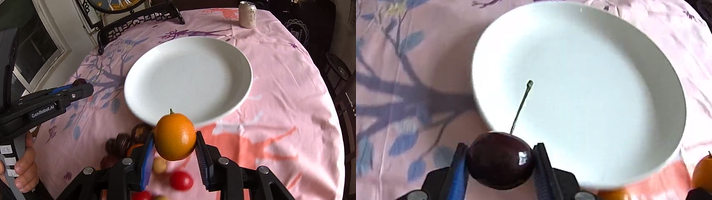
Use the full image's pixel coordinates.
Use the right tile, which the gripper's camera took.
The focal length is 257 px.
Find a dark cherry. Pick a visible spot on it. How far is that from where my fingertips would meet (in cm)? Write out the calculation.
Where the fingertips would meet: pixel (499, 151), depth ~ 13.1 cm
Dark cherry: pixel (501, 166), depth ~ 10.6 cm
Ahead = object depth - fingertip depth = 10.6 - 13.1 = -2.5 cm
Right of the fingertips ~ 0.1 cm
Down from the fingertips ~ 0.0 cm
Distance = sqrt(ahead**2 + right**2 + down**2) = sqrt((-2.5)**2 + 0.1**2 + 0.0**2) = 2.5 cm
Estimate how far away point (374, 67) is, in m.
0.297
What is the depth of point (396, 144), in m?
0.237
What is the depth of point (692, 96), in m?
0.288
